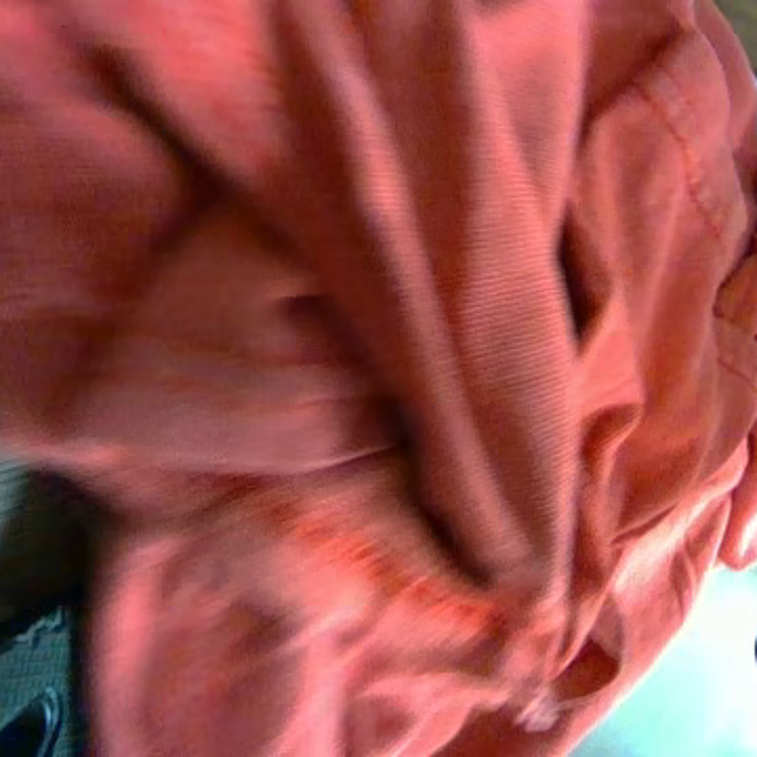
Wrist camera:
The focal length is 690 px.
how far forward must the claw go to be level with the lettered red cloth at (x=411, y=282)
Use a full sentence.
The fingertips would draw even with the lettered red cloth at (x=411, y=282) after a forward move of 0.6 in.

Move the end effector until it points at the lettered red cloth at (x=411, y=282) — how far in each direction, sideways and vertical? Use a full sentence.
Lining up the fingers on the lettered red cloth at (x=411, y=282) means moving them 0.1 in left and 1.7 in up.

